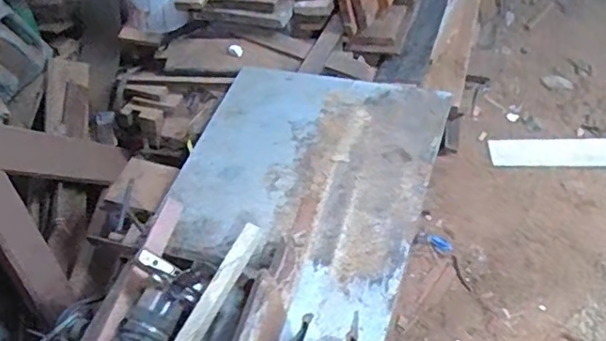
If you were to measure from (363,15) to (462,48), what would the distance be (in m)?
0.388

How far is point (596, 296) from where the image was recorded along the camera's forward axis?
155.0 cm

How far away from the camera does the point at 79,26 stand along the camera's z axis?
173.4cm

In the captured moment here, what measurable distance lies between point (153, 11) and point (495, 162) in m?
1.151

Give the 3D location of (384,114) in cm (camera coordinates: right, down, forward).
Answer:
(17.8, -12.5, 125.2)

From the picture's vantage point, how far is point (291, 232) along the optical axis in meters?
1.084

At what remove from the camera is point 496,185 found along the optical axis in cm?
179.8

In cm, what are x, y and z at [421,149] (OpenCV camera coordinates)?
(23.7, -4.3, 116.2)

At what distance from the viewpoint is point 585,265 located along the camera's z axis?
1609 mm

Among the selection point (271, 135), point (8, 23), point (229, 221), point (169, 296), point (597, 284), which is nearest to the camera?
point (169, 296)

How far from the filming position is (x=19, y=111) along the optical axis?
5.068ft

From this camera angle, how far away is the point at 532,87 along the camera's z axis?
208.6 cm

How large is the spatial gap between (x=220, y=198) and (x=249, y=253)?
9.02 inches

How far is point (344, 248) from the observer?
3.425 ft

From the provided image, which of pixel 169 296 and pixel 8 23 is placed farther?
pixel 8 23

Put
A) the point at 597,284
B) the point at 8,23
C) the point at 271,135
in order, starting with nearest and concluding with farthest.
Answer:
the point at 271,135
the point at 8,23
the point at 597,284

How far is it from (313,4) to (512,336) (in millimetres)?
992

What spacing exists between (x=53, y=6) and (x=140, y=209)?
2.725 ft

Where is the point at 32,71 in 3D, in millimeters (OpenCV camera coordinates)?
(-767, -278, 1504)

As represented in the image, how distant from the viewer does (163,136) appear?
5.107 ft

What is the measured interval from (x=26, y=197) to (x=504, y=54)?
5.795 feet

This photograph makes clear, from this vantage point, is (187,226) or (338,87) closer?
(187,226)
